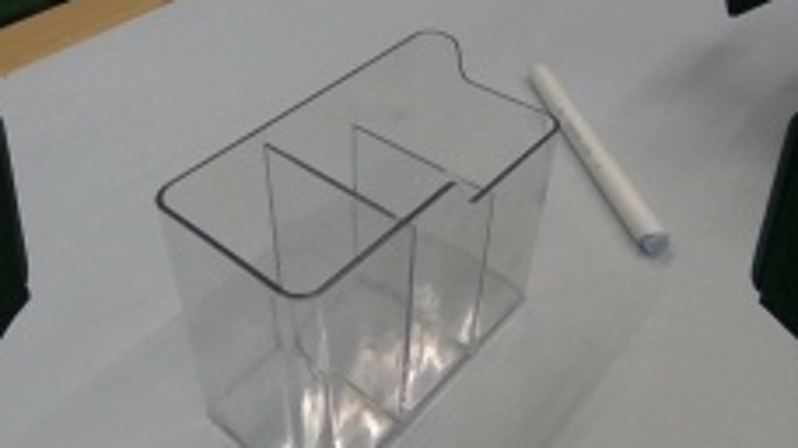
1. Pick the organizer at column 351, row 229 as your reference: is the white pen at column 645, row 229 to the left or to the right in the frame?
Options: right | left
right
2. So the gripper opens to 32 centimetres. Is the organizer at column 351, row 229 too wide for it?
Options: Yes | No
No
